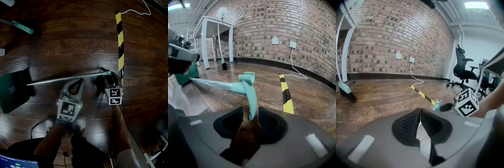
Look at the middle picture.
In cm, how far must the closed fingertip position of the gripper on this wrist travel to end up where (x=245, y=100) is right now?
8.3

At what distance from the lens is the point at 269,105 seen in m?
0.171

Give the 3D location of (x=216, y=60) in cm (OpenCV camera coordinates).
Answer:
(-103.8, -68.2, 118.7)

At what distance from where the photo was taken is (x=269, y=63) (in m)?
0.726

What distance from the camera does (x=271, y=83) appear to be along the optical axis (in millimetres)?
296

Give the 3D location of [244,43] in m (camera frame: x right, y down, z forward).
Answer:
(-0.133, -0.713, 0.717)

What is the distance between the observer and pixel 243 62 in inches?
35.26

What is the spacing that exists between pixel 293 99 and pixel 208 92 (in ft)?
1.405

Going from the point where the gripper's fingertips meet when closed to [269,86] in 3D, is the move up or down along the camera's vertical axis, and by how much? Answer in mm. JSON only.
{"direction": "up", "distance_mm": 35}

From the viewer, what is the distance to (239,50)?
81.4 cm

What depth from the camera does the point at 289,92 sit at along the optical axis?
0.232 metres

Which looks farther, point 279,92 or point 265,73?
point 265,73

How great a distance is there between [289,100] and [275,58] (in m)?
0.682

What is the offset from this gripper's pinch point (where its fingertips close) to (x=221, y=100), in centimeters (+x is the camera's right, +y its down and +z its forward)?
(-11.4, 1.8, 7.0)

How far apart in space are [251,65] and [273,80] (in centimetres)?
44.3

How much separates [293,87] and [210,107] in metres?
0.452

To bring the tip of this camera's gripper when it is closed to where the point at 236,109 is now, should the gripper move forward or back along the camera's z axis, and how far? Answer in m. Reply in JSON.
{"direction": "back", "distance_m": 0.026}

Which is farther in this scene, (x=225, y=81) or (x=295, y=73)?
(x=295, y=73)

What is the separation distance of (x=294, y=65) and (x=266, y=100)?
0.779 metres

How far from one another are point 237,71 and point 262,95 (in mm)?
351

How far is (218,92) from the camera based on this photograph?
0.213 meters

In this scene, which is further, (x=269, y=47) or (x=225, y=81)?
(x=269, y=47)

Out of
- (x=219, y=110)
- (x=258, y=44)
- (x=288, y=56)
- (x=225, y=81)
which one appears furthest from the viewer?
(x=258, y=44)

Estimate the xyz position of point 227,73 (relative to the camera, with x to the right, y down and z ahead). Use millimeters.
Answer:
(-211, -90, 401)

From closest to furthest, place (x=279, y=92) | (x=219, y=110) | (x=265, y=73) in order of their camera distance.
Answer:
(x=219, y=110)
(x=279, y=92)
(x=265, y=73)

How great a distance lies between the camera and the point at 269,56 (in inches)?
26.50

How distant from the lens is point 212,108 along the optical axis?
0.467 ft
